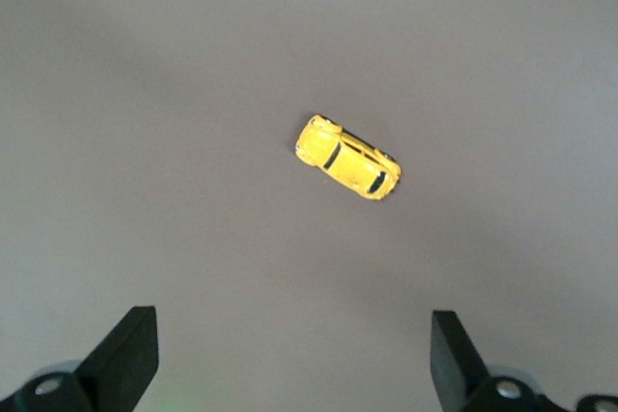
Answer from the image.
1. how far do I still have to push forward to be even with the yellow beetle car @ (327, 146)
Still 28.3 centimetres.
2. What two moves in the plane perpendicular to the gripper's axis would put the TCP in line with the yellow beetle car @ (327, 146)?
Move 1.2 centimetres right and 3.0 centimetres up.
